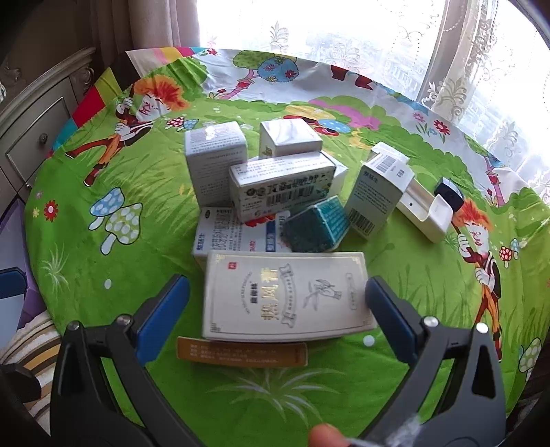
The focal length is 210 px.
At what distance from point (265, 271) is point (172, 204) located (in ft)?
0.457

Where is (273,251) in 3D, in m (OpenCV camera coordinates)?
(-0.003, 0.024, 0.135)

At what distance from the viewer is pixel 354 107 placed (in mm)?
359

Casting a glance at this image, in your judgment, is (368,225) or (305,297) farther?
(368,225)

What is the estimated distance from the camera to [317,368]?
12.2 cm

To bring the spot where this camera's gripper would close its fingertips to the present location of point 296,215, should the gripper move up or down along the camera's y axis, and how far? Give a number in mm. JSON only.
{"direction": "up", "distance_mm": 36}

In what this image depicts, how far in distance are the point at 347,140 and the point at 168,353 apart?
338 millimetres

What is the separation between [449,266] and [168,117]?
475 millimetres

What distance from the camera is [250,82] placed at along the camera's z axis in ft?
1.318

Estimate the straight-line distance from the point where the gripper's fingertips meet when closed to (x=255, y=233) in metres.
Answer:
0.031

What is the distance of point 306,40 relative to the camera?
1.237ft

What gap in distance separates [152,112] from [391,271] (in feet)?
1.454

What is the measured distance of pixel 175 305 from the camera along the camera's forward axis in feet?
0.293

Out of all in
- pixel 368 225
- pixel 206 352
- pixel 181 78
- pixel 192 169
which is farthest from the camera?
pixel 181 78

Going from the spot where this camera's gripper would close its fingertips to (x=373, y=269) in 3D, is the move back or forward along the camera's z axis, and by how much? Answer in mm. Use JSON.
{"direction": "forward", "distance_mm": 43}

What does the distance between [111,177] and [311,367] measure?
0.311m

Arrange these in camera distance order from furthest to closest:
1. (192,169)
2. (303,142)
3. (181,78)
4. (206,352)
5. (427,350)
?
(181,78), (303,142), (192,169), (206,352), (427,350)

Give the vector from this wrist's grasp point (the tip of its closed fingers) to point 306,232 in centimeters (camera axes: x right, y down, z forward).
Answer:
(1.6, -2.5, 0.0)

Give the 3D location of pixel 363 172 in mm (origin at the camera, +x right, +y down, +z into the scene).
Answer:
(67, -33, 154)

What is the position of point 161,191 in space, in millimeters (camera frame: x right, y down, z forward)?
(-128, -25, 207)

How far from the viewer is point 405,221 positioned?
208 mm

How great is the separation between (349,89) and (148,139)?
400 millimetres

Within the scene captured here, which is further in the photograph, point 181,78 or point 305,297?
point 181,78

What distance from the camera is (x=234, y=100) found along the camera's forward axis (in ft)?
1.182

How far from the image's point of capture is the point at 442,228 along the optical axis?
177 mm

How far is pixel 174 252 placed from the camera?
0.552 feet

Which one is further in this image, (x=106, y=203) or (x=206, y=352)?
(x=106, y=203)
